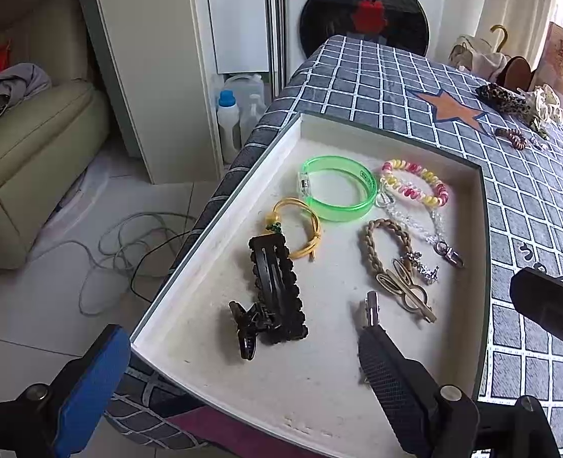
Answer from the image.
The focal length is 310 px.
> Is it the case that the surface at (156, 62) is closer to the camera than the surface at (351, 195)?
No.
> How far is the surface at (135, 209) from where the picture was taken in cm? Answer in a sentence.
The distance from the camera to the surface at (135, 209) comes out to 101.8 cm.
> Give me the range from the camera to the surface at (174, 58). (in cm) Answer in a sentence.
The surface at (174, 58) appears at a camera distance of 73.8 cm.
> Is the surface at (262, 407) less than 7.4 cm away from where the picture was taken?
No.
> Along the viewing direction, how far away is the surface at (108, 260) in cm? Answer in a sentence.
Along the camera's viewing axis, the surface at (108, 260) is 88.1 cm out.
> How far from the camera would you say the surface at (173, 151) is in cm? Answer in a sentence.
Relative to the camera, the surface at (173, 151) sits at a depth of 99.7 cm.
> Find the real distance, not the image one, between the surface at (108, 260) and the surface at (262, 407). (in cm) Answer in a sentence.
In the real scene, the surface at (108, 260) and the surface at (262, 407) are separated by 89.2 cm, point to point.
